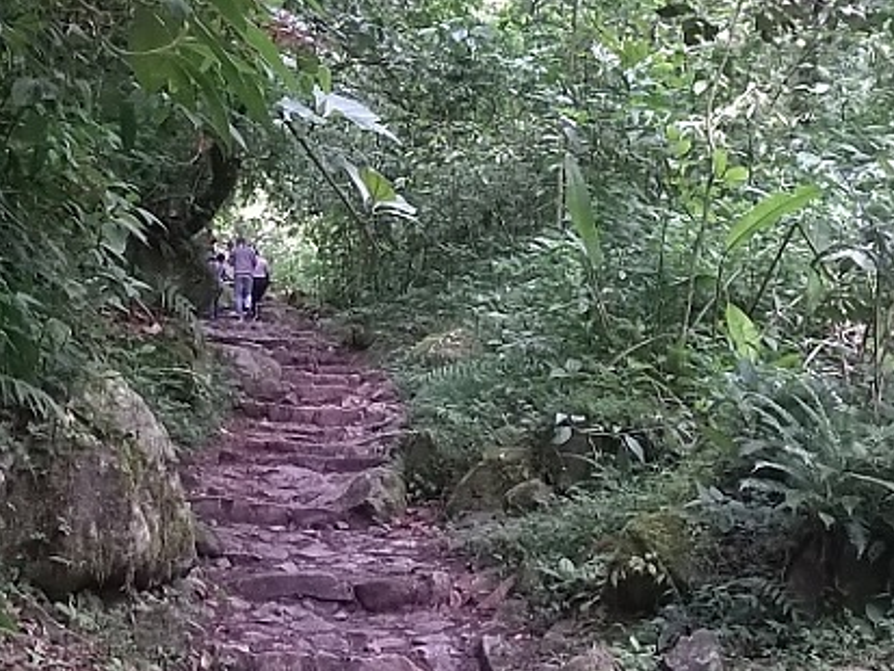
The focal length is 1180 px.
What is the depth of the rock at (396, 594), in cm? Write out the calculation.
Opposite edges: (354, 598), (431, 588)
Real size ≈ 35.9 cm
Size in the image = √((431 − 354)² + (598 − 588)²) = 78 px
Depth = focal length × real size ÷ size in the image = 1180 × 35.9 ÷ 78 = 543.1 cm
